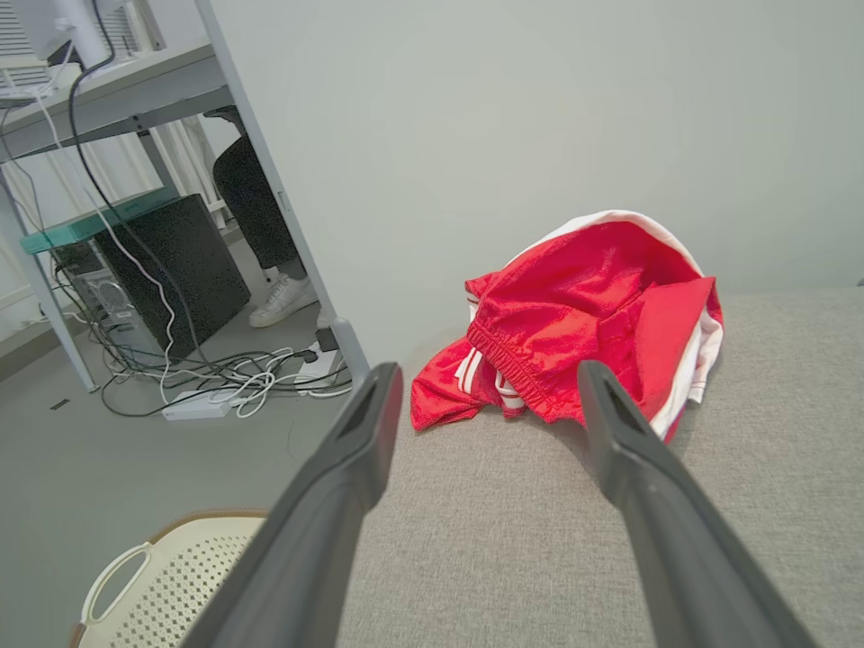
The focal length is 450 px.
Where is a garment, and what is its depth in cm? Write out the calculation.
Position in the image: (581, 325)
Edges: (565, 420), (573, 219)
Apparent span = √((573 - 565)² + (420 - 219)²) = 201 px
Real span ≈ 14.6 cm
Depth = focal length × real span / apparent span = 450 × 14.6 / 201 = 32.7 cm
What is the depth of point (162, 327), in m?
1.377
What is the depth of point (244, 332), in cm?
159.1
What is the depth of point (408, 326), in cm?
88.5
